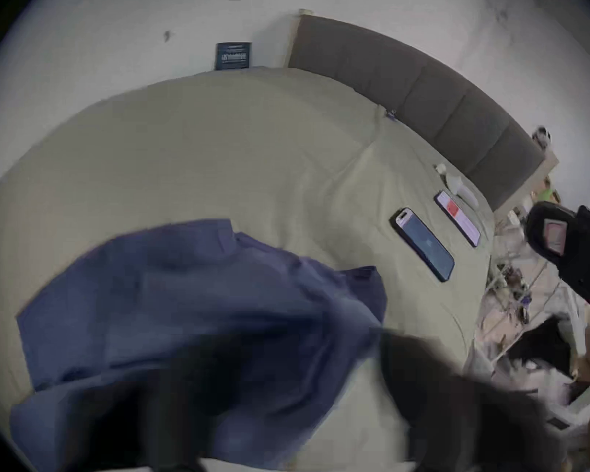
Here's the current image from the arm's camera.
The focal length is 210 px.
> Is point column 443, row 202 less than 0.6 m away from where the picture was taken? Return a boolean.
true
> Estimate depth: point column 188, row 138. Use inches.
12.6 in
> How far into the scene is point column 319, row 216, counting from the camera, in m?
0.282 m
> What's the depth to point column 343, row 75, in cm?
65.9 cm
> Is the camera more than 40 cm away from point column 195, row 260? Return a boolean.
false
